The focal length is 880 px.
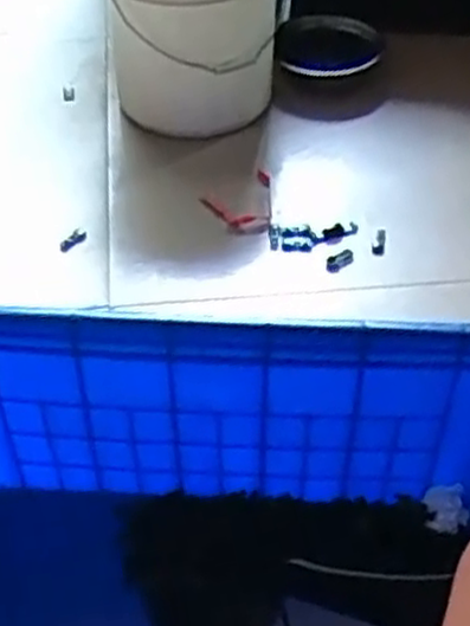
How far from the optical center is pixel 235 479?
1.027 meters

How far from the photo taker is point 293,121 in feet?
5.334

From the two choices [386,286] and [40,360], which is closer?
[40,360]

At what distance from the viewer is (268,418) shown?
36.95 inches

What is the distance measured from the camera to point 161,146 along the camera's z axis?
168.1 centimetres

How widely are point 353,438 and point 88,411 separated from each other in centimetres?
28.9

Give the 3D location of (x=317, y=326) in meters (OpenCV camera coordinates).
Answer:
(0.081, 0.013, 0.865)

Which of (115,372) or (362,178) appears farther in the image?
(362,178)

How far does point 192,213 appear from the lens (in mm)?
1494

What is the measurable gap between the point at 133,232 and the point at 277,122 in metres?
0.386

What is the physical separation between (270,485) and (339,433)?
121mm

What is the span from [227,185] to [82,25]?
2.451ft

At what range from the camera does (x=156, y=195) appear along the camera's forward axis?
1.510 meters

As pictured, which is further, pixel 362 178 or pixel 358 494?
pixel 362 178

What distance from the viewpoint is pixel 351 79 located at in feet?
5.442

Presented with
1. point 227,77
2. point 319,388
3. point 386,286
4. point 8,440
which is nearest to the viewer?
point 319,388

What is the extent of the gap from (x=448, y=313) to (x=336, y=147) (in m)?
0.387

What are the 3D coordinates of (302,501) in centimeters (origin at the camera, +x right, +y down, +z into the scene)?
(7.9, 22.0, 103.6)

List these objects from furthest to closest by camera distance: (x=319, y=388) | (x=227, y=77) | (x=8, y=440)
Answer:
(x=227, y=77) → (x=8, y=440) → (x=319, y=388)

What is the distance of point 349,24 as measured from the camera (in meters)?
1.755

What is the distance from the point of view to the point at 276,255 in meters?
1.411

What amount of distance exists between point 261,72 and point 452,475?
0.862 metres

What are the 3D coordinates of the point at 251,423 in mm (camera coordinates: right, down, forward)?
(18, 118, 949)
